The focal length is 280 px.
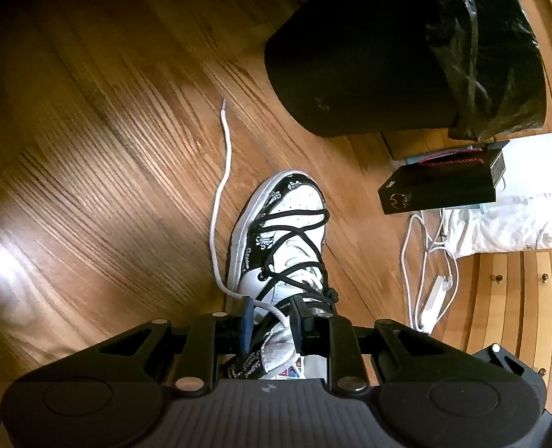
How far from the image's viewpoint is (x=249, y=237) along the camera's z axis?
253mm

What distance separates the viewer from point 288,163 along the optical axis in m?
0.349

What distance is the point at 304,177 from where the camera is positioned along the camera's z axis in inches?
11.34

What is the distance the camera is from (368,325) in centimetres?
45.8

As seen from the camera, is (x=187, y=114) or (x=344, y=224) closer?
(x=187, y=114)

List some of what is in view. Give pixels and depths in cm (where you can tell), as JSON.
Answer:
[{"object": "white lace", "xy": [214, 218]}, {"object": "shoe", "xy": [287, 240], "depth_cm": 23.7}]

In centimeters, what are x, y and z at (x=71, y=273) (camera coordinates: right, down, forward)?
(-15.9, 3.7, 17.1)

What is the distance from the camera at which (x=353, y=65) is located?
25.1 centimetres

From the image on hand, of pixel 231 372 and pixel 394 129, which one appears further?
pixel 394 129

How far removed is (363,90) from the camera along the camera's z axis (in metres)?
0.270

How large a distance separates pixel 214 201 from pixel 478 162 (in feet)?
1.469

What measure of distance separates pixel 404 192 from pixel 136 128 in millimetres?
447

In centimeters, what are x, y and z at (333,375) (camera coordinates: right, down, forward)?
(1.5, 4.0, 6.5)

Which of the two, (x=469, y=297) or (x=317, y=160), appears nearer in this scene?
(x=317, y=160)

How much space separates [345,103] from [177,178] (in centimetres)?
20.7

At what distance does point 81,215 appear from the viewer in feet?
0.595

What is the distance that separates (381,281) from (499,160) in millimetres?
350

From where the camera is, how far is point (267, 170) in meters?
0.323
